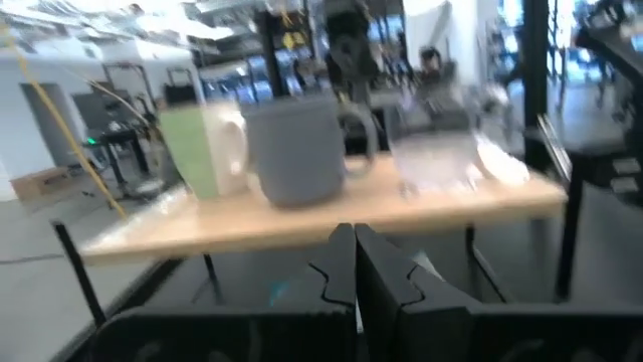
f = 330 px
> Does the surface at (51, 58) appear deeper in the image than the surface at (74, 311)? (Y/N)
Y
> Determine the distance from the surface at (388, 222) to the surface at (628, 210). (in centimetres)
43.6
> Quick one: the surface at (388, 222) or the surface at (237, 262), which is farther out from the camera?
surface at (237, 262)
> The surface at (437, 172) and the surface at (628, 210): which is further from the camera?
surface at (628, 210)
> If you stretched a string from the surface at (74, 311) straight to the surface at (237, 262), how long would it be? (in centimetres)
215.3
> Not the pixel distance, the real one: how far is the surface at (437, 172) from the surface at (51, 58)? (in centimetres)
538.4
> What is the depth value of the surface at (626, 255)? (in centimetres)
36.5
